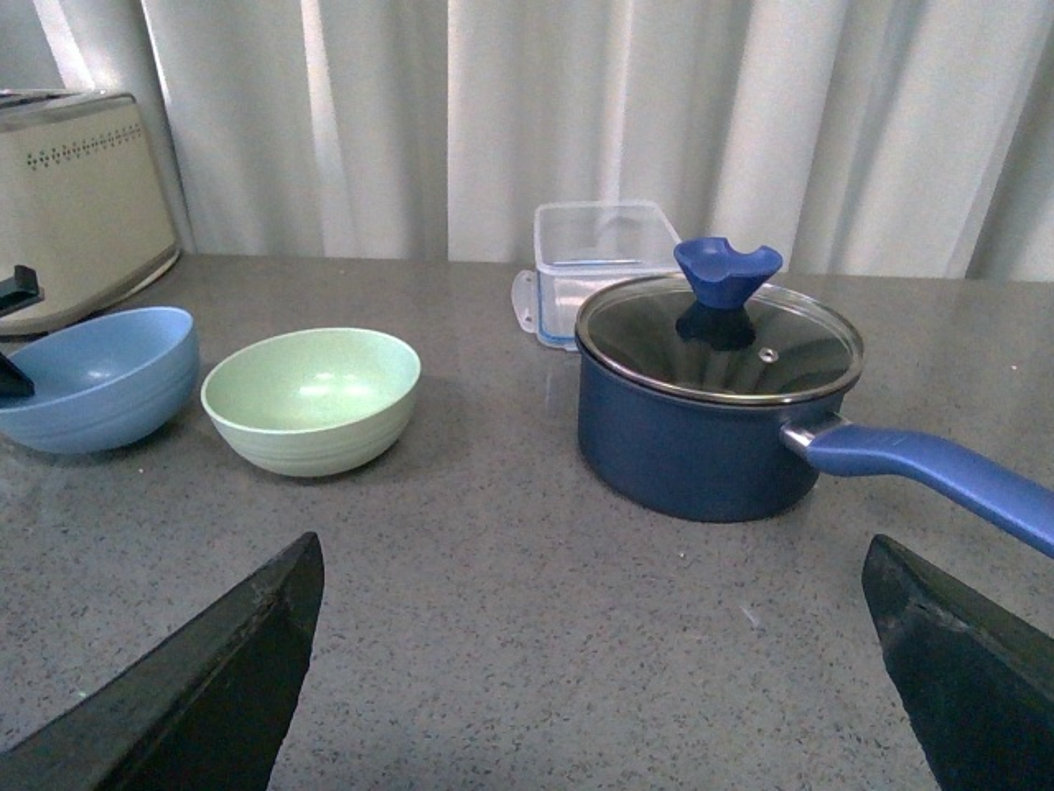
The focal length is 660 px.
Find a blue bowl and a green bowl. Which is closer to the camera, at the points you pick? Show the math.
Blue bowl: at (134, 391), depth ≈ 39.6 cm
Green bowl: at (308, 402), depth ≈ 47.1 cm
Depths: 39.6 < 47.1
Closer: blue bowl
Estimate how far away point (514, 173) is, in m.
0.718
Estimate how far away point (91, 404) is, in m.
0.385
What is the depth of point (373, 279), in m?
0.722
